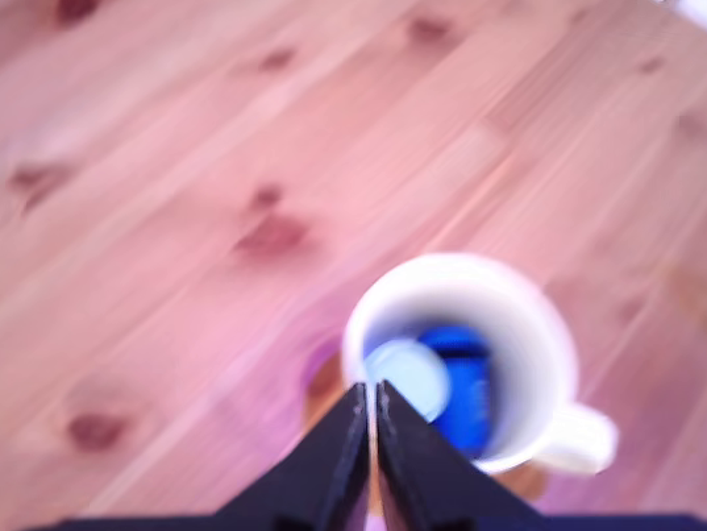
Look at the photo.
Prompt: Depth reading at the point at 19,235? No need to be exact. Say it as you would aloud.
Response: thirty-one centimetres

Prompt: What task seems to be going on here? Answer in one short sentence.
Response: The gripper seems to be putting something into the mug or taking something out of it.

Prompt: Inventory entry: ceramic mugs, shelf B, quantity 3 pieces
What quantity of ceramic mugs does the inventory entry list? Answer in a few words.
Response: 3 pieces

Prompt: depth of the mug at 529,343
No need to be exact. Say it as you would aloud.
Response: twenty-four centimetres

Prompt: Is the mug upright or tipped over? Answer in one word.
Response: Upright

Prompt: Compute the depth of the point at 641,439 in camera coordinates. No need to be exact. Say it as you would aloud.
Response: thirty centimetres

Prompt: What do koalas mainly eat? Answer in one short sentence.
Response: Koalas mainly eat eucalyptus leaves.

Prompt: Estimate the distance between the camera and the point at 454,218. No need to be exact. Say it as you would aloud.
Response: thirty-five centimetres

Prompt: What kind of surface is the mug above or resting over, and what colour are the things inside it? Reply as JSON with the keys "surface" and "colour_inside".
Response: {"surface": "wood", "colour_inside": "blue"}

